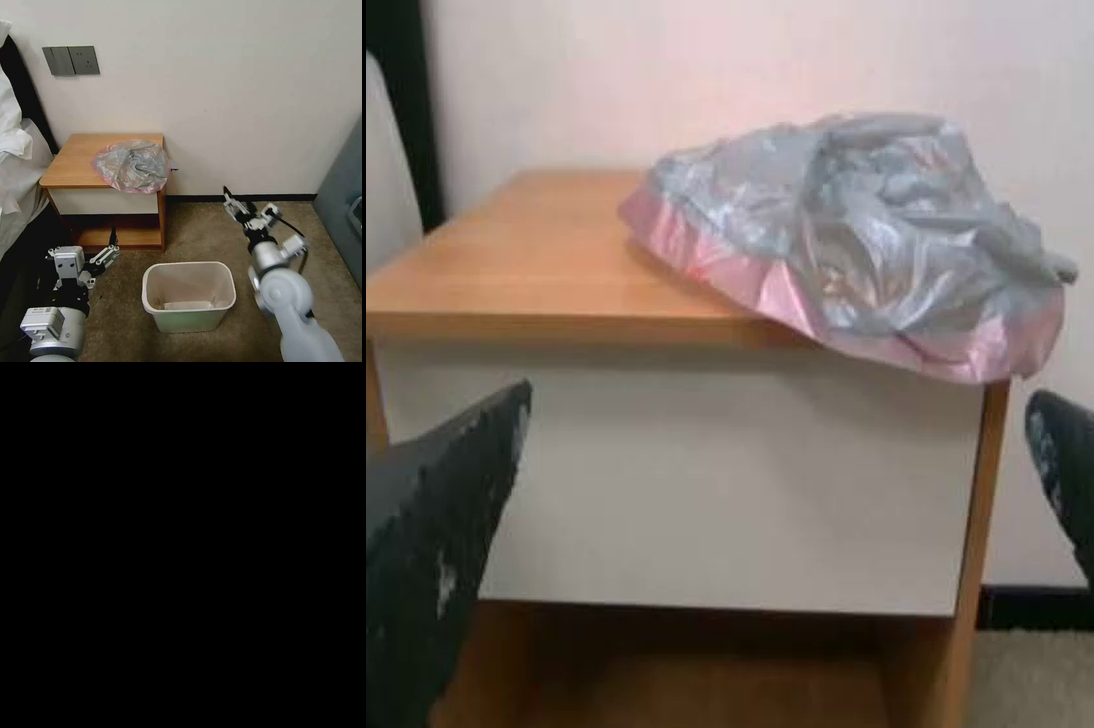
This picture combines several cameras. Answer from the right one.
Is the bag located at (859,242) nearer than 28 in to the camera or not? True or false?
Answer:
true
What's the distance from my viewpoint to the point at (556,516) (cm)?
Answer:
40.1
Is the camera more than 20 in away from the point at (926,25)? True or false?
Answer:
true
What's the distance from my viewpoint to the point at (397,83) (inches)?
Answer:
24.1
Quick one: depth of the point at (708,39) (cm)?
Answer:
62.1
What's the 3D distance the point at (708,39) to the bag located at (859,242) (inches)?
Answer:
14.2
